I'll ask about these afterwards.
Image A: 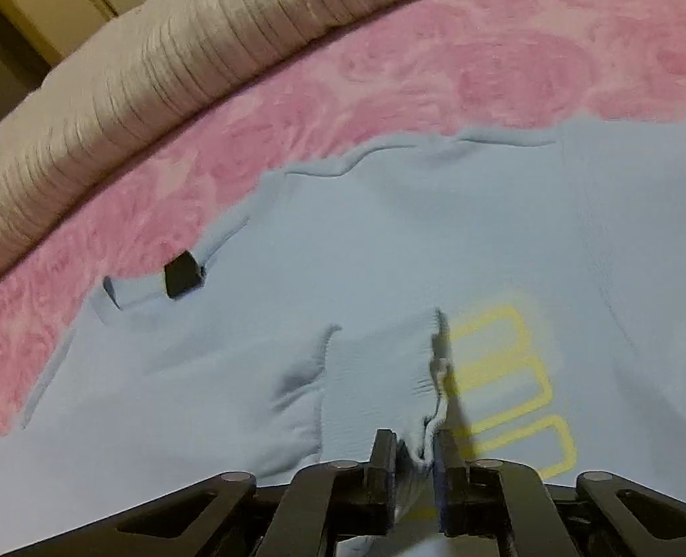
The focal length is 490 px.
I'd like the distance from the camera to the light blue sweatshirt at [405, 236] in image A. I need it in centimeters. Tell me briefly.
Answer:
23.6 cm, roughly.
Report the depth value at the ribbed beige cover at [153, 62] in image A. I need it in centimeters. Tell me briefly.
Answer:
I'd say 44.3 cm.
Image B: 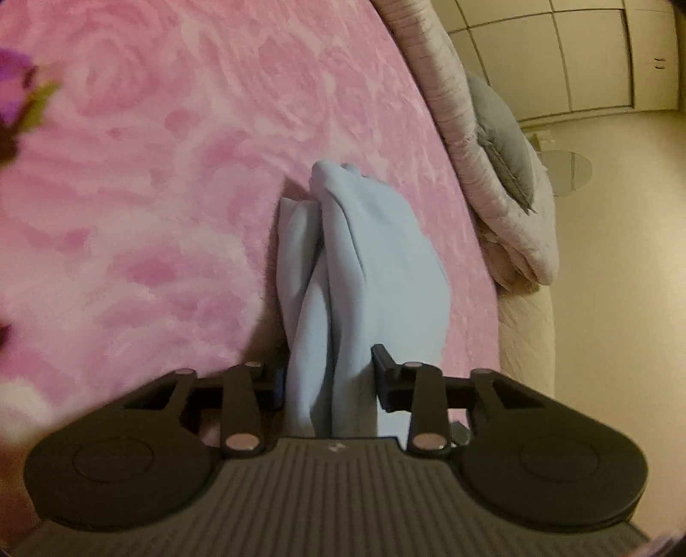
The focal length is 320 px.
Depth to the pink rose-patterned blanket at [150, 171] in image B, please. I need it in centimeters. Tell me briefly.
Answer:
Estimated at 9.6 cm.
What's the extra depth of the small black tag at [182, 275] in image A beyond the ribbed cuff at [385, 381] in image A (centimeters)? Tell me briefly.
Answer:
by 13.1 cm
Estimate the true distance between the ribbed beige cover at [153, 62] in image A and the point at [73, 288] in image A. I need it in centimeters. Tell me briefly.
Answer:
It comes to 22.8 cm.
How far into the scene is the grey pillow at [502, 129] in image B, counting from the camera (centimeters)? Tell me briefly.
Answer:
It's about 77.4 cm away.
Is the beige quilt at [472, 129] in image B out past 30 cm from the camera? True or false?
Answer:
true
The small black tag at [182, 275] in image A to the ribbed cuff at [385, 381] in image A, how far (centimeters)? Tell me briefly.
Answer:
Best guess: 17.9 cm.
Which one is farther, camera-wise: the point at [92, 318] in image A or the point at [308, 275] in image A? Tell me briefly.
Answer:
The point at [92, 318] in image A is more distant.
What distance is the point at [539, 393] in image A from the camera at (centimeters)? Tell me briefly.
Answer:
Close to 14.8 cm.
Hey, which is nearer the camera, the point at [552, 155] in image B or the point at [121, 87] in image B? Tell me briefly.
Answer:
The nearer one is the point at [121, 87] in image B.
